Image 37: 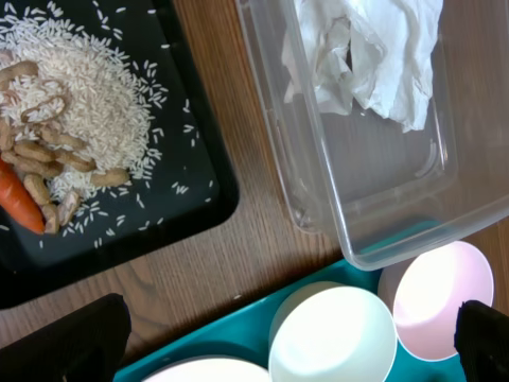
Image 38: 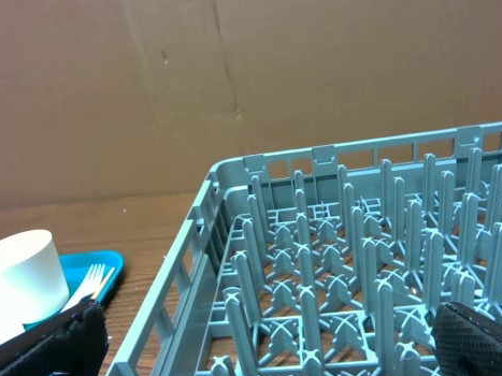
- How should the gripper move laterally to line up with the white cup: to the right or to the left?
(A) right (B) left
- B
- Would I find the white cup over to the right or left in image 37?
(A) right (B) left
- A
